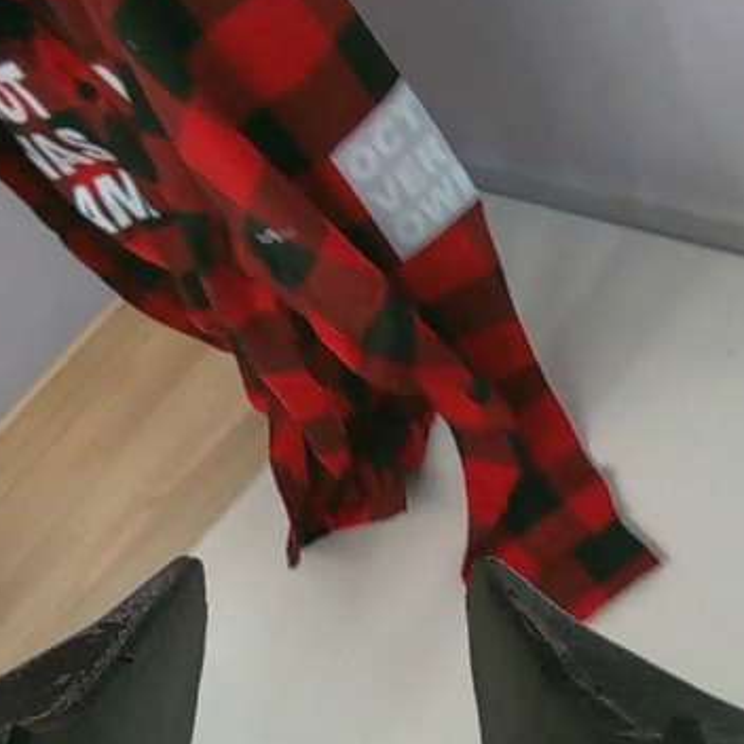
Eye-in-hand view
Would the gripper have to move left or right to meet the small white tag located at (396, 161)?
a: right b: left
a
would 90 mm of forward travel leave the gripper short of the shirt located at (214, 132)
a: Yes b: No
a
how far is the shirt located at (214, 132) off the gripper centerline, left or right?
a: 48 mm left b: 48 mm right
a
Quick check: fingertips to the small white tag located at (396, 161), along the approach axis, how far?
a: 1960 mm b: 523 mm c: 270 mm d: 1013 mm
c
